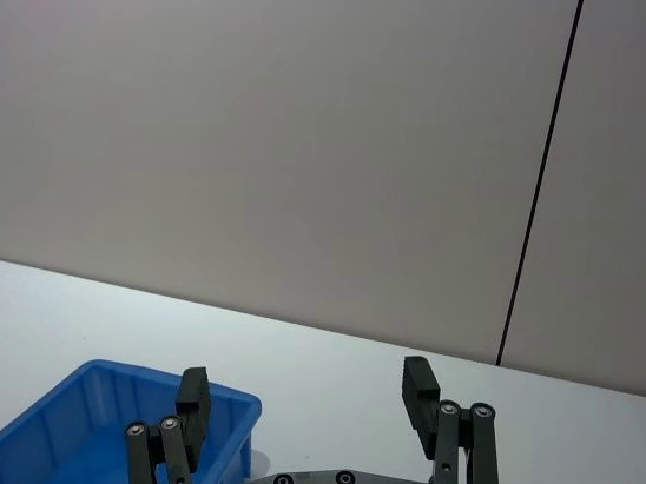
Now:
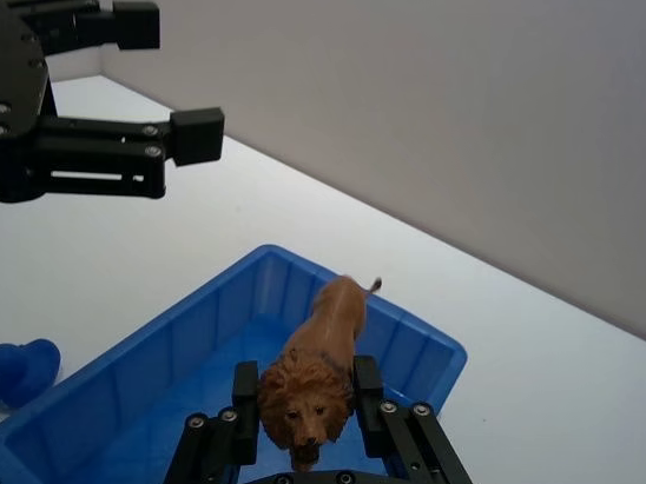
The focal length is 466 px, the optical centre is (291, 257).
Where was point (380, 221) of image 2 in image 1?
[216, 316]
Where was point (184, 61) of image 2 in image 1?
[19, 220]
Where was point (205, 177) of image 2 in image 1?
[51, 317]
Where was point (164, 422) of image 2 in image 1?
out of view
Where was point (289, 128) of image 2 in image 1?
[124, 257]
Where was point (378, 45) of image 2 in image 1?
[174, 176]
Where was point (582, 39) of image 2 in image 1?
[308, 147]
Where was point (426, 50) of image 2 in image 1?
[209, 173]
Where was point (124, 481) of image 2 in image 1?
out of view
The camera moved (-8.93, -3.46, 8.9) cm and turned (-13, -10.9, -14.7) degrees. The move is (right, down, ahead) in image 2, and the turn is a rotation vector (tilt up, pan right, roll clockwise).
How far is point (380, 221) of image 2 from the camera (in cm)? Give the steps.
Same point in image 1: (216, 316)
Lens distortion: small
With the camera's turn undone = (216, 316) rotated by (13, 10.9, 14.7) degrees = (306, 201)
Disparity in x = 306 - 380 = -74 px
Pixels from centre = 306 - 291 = 15 px
Depth = (focal length * move right - pixels from centre * move ahead) / disparity = (466 * (-8.93) - 15 * 8.9) / (-74) = (-4161.38 - 133.5) / (-74) = -4294.88 / (-74) = 58.0 cm
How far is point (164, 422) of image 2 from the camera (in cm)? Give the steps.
Same point in image 1: out of view, so can't triangulate
Estimated depth ≈ 31.8 cm
